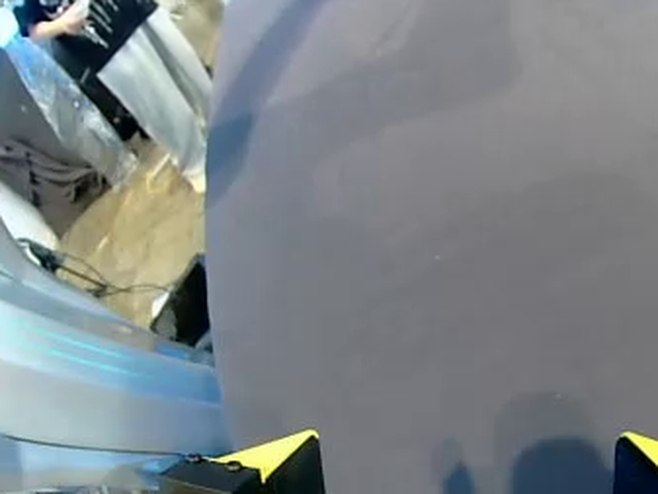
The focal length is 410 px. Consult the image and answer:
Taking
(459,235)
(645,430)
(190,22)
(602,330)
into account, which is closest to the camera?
(645,430)

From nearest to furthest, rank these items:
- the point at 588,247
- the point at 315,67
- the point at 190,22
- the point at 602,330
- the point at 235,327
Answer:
the point at 602,330, the point at 588,247, the point at 235,327, the point at 315,67, the point at 190,22

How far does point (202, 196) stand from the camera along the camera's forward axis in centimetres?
185.4

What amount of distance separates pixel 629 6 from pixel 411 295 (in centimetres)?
44.8

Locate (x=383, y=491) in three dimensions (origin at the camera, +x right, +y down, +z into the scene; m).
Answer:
(0.030, 0.185, 0.275)

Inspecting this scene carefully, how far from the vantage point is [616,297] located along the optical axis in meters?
0.244

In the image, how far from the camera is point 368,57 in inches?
19.17

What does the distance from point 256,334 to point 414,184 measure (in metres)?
0.205

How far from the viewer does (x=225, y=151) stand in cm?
54.0

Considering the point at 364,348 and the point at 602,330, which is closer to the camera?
the point at 602,330

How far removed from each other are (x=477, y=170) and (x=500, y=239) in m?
0.072

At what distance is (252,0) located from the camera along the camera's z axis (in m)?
0.774

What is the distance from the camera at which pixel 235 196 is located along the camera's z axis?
487mm

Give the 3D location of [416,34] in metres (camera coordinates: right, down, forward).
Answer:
(0.091, -0.273, 0.469)

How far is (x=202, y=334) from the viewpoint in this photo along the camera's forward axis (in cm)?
105.5

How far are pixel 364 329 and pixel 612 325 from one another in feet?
0.648

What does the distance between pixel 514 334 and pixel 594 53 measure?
1.048 ft

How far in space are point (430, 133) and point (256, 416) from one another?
315 millimetres

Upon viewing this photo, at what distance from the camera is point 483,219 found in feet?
1.058

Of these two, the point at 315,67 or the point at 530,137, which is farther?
the point at 315,67

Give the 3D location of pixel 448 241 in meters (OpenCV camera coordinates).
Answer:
(0.098, -0.005, 0.330)

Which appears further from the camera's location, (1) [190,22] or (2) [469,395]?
(1) [190,22]

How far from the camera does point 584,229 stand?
27.6 cm
